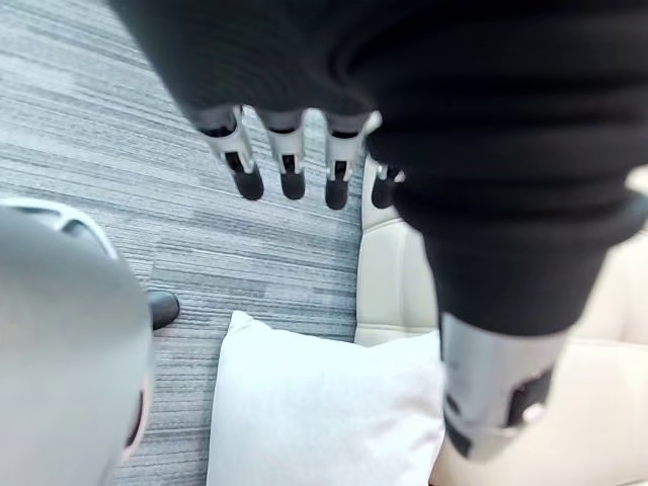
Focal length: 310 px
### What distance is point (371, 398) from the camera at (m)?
0.339 metres

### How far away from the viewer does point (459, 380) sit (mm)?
74 millimetres

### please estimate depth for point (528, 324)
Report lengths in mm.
58 millimetres

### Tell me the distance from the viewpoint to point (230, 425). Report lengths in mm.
441 millimetres

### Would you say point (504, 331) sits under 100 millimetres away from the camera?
yes

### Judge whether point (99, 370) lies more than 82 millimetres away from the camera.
yes

